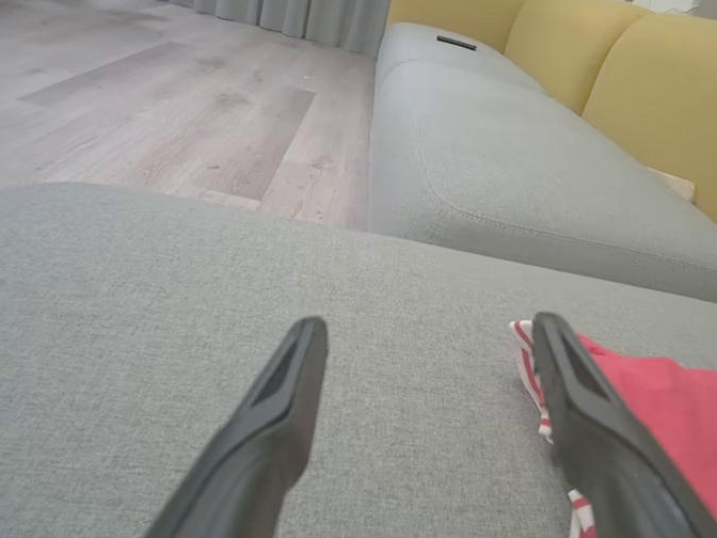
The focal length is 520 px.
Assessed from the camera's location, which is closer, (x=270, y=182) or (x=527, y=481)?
(x=527, y=481)

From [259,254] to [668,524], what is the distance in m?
0.342

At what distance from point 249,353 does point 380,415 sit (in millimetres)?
77

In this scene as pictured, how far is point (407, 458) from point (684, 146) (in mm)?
1115

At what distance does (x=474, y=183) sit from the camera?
2.295ft

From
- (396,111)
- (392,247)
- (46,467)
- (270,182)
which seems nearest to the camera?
(46,467)

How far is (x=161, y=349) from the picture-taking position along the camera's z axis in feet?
0.903

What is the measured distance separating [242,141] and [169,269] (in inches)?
54.76

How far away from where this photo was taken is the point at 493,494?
225 mm

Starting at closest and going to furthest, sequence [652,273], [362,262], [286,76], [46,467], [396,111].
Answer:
1. [46,467]
2. [362,262]
3. [652,273]
4. [396,111]
5. [286,76]

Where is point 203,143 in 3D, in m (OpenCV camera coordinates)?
(-0.439, -0.359, 1.568)

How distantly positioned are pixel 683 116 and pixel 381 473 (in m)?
1.184

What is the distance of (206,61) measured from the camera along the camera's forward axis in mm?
2437

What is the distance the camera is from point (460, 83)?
1237 millimetres

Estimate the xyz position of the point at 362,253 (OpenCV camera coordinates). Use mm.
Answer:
(4, -12, 414)

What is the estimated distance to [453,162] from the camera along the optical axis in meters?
0.757

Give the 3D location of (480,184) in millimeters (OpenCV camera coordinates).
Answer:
(166, -116, 699)

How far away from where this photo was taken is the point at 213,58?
254.1 centimetres

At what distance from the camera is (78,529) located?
0.626ft

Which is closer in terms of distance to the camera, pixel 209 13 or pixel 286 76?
pixel 286 76

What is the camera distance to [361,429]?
24.7cm

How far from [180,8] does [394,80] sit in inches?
106.10

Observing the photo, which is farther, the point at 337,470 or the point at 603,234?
the point at 603,234
